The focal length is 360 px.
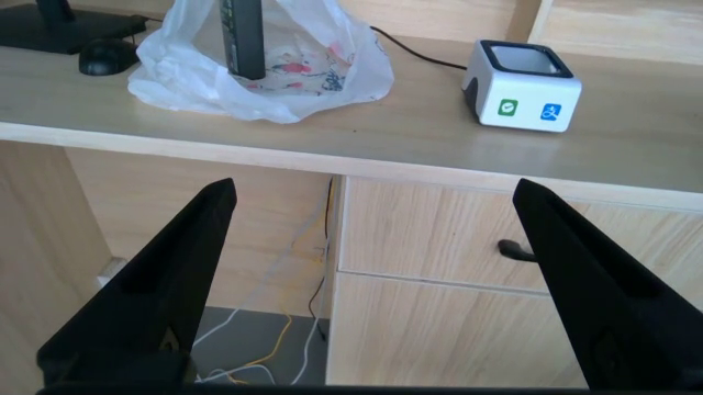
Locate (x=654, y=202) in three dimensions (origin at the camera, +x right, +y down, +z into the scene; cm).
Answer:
(27.8, -0.8, 31.9)

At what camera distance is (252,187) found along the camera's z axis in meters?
0.925

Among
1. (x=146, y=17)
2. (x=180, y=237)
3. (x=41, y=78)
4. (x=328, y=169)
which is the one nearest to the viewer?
(x=180, y=237)

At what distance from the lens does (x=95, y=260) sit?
1084 millimetres

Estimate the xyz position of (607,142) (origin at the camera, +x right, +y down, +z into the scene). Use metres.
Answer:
(0.287, -0.076, 0.387)

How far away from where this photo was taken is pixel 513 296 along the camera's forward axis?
0.417 m

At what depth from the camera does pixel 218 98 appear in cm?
32.2

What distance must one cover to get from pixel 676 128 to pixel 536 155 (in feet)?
0.794

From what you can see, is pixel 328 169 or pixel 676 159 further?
pixel 676 159

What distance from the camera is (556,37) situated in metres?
0.694

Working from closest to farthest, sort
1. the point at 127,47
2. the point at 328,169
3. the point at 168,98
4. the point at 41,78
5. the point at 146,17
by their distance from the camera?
the point at 328,169
the point at 168,98
the point at 41,78
the point at 127,47
the point at 146,17

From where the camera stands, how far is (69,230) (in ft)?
3.189

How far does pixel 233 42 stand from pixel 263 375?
98.2cm

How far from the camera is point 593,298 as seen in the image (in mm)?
85

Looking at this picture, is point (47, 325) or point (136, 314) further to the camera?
point (47, 325)

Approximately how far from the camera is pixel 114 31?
55.2cm

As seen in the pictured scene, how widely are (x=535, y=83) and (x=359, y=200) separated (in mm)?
217

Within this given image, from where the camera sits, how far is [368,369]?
53.5 centimetres

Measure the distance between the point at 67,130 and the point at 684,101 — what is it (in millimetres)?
789

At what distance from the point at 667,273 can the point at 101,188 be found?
1186mm

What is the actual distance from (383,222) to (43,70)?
1.504ft

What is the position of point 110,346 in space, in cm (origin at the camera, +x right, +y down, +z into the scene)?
(-4.3, 2.5, 6.6)
